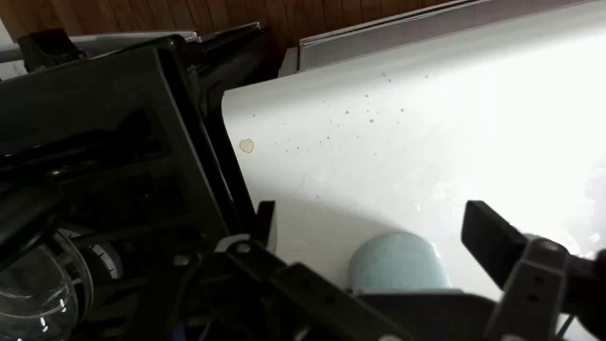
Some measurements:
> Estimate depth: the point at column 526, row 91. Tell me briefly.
It's 27.1 centimeters away.
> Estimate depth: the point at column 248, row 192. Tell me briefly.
It's 30.9 centimeters away.
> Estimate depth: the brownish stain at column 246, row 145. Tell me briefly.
It's 28.8 centimeters away.
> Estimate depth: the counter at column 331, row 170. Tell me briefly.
It's 29.9 centimeters away.
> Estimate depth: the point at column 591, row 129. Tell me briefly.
It's 28.6 centimeters away.
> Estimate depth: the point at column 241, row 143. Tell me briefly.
It's 28.7 centimeters away.
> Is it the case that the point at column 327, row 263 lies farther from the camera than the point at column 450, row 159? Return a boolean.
true
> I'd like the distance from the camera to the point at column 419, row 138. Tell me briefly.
Its depth is about 28.7 centimeters.
